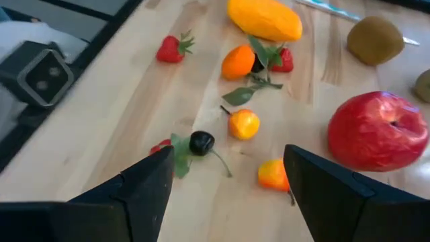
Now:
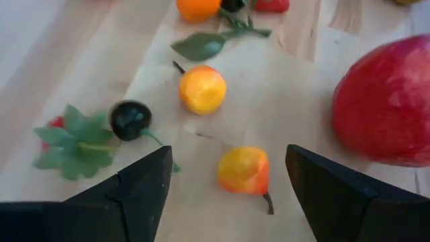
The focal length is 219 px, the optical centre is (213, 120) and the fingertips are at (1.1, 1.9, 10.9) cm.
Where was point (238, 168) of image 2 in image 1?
[270, 174]
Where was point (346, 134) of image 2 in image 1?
[337, 152]
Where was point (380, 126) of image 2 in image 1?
[356, 145]
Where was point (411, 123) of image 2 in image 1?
[373, 143]
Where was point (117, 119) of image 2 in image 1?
[195, 142]
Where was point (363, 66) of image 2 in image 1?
[344, 108]
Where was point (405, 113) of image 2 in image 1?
[368, 137]
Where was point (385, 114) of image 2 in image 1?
[357, 138]
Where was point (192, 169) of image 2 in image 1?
[239, 175]
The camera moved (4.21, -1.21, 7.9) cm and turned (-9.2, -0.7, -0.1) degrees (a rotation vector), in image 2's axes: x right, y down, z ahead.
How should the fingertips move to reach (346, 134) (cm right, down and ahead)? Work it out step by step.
Same point in image 1: (337, 152)
Lens distortion: small, but there's too little parallax to triangulate reliably
Estimated depth ≈ 14.1 cm
Right of the camera = (x - centre x) * depth / focal length = (346 - 213) * 14.1 / 219 = 8.6 cm
Down from the camera = (y - centre y) * depth / focal length = (134 - 120) * 14.1 / 219 = 0.9 cm
Offset = (right, down, depth) - fingertips = (8.6, 0.9, 14.1) - (1.1, 1.9, 10.9) = (7.5, -1.0, 3.2) cm
Is that point where the fingertips would close? no
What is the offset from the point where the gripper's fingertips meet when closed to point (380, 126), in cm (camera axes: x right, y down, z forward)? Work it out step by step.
Same point in image 1: (356, 145)
Lens distortion: small
With the camera's turn undone = (356, 145) rotated by (9.2, 0.7, 0.1) degrees = (359, 110)
Parallax in x = 359 - 380 = -21 px
Pixels from centre = 359 - 213 = 146 px
Depth = (focal length * move right - pixels from centre * move ahead) / parallax = (219 * 4.21 - 146 * 7.9) / (-21) = (921.99 - 1153.4) / (-21) = -231.41 / (-21) = 11.0 cm
Right of the camera = (x - centre x) * depth / focal length = (380 - 213) * 11.0 / 219 = 8.4 cm
Down from the camera = (y - centre y) * depth / focal length = (126 - 120) * 11.0 / 219 = 0.3 cm
Offset = (right, down, depth) - fingertips = (8.4, 0.3, 11.0) - (1.1, 1.9, 10.9) = (7.3, -1.6, 0.1) cm
Is that point where the fingertips would close? no
